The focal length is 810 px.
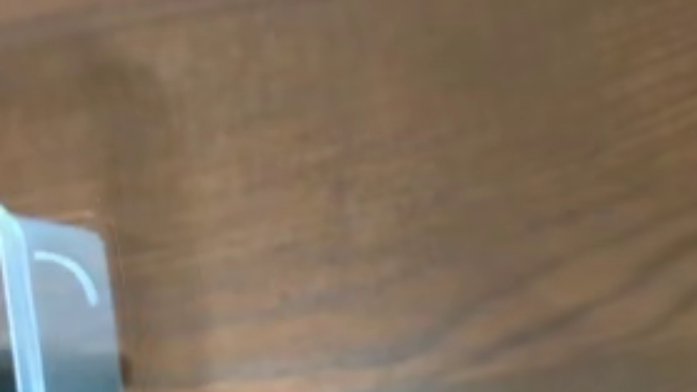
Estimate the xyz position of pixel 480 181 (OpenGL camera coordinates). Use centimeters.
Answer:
(6.3, 0.7, -37.8)

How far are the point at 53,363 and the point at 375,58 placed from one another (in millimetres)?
196

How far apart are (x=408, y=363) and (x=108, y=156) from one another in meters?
0.178

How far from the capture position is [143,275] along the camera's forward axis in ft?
1.328

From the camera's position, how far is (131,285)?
0.406m

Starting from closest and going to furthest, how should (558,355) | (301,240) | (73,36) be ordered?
(558,355), (301,240), (73,36)

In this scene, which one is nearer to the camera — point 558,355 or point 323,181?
point 558,355

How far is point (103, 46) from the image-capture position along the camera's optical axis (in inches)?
16.41

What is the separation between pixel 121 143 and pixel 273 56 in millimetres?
86

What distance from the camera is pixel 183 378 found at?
1.304 ft

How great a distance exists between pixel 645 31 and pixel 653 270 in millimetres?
111

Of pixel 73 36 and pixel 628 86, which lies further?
pixel 73 36

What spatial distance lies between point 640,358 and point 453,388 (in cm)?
8.8

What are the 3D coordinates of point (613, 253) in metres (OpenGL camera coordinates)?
(0.123, -0.027, -0.364)

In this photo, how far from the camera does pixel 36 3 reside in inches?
16.73

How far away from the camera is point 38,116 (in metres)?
0.421

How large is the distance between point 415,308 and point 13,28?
9.59 inches

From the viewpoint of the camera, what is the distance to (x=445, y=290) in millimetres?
377

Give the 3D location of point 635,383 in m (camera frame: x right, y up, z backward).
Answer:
(0.132, -0.086, -0.357)

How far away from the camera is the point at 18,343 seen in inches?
12.64

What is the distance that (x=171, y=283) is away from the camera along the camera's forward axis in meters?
0.402

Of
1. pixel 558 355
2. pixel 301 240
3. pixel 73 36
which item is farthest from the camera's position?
pixel 73 36

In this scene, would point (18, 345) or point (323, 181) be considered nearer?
point (18, 345)
